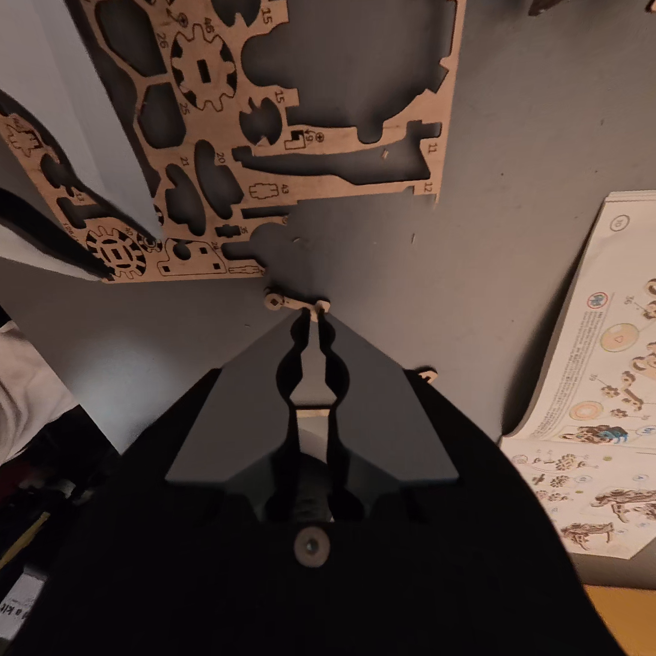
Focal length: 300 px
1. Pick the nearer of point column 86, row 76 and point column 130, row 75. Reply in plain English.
Point column 86, row 76 is closest.
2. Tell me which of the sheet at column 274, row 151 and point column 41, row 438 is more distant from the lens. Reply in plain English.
Point column 41, row 438, by depth.
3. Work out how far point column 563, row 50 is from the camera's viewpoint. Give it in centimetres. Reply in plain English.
Close to 10.5 centimetres.
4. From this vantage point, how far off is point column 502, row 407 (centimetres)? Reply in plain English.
Looks like 19.5 centimetres.
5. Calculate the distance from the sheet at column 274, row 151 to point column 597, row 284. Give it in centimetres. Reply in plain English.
The distance is about 15.3 centimetres.
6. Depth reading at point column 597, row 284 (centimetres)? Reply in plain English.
About 14.1 centimetres from the camera.
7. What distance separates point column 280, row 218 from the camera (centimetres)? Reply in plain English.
Approximately 14.0 centimetres.
